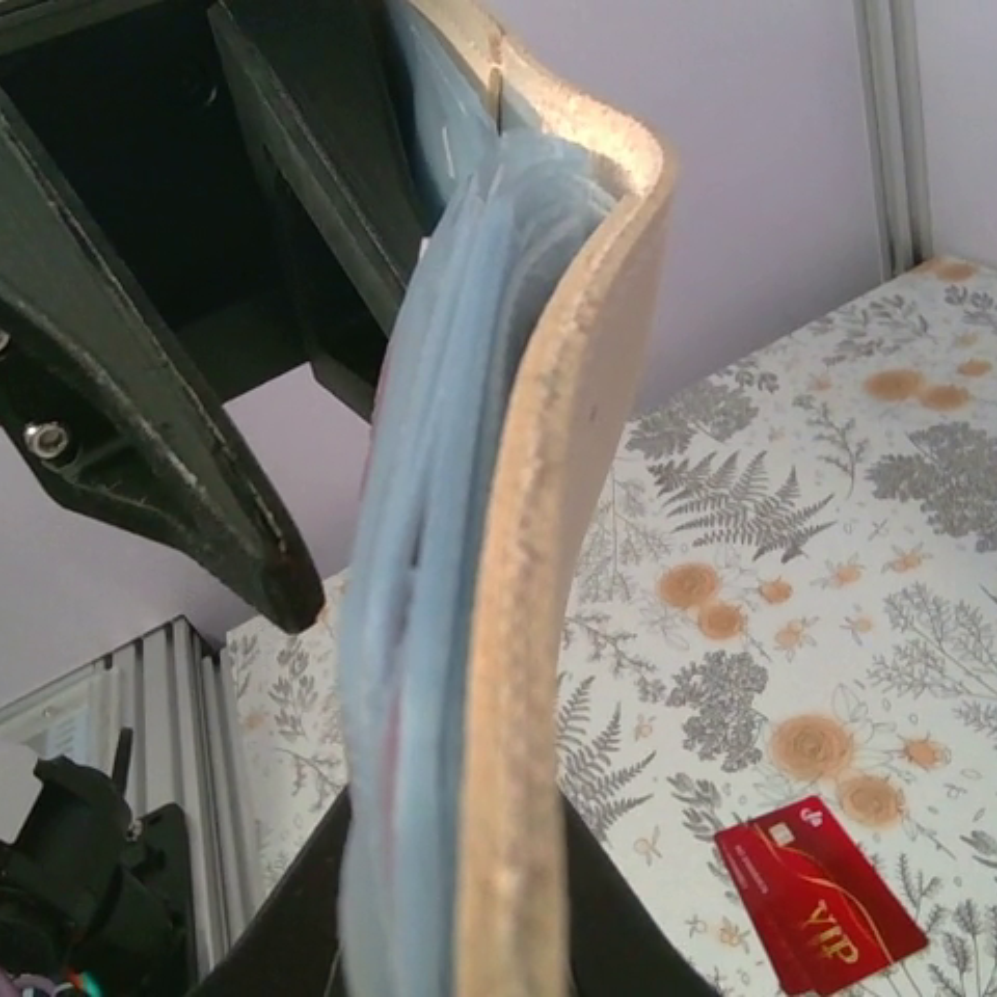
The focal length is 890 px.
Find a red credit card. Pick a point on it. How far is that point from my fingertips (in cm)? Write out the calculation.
Where the fingertips would meet: at (462, 823), depth ≈ 9.5 cm
Red credit card: at (833, 925), depth ≈ 40.4 cm
Forward = object depth - fingertip depth = 40.4 - 9.5 = 30.9 cm
Right of the fingertips ≈ 17.6 cm
Down from the fingertips ≈ 15.7 cm
Straight-line distance = √(forward² + right² + down²) = √(30.9² + 17.6² + 15.7²) = 38.9 cm
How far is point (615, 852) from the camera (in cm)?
47.2
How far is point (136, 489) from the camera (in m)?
0.125
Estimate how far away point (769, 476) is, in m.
0.645
